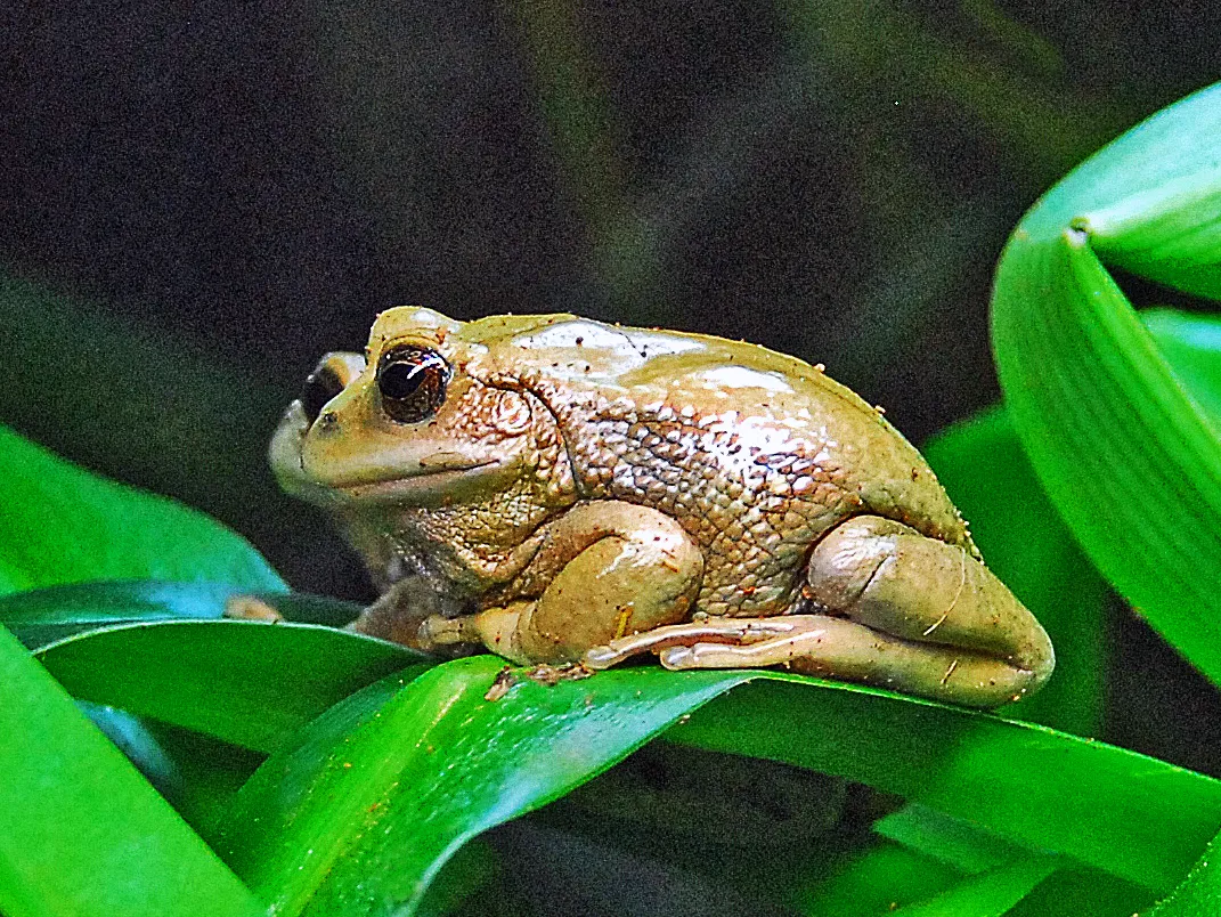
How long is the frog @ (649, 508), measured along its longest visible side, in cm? 7cm
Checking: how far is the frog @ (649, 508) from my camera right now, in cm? 15cm
